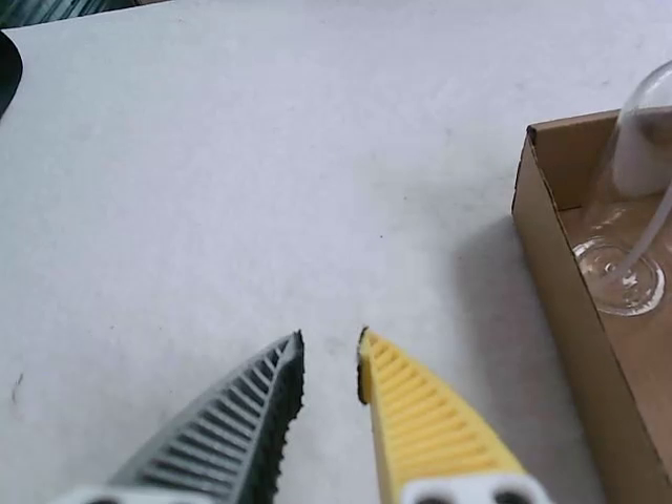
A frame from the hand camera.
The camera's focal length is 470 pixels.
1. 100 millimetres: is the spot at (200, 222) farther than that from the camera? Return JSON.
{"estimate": true}
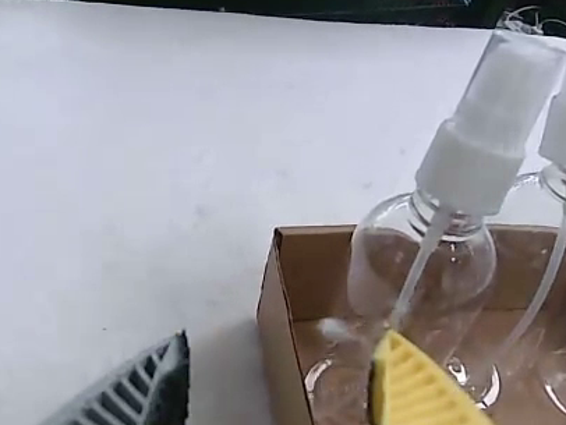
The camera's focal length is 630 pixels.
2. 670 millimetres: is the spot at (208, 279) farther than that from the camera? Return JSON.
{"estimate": false}
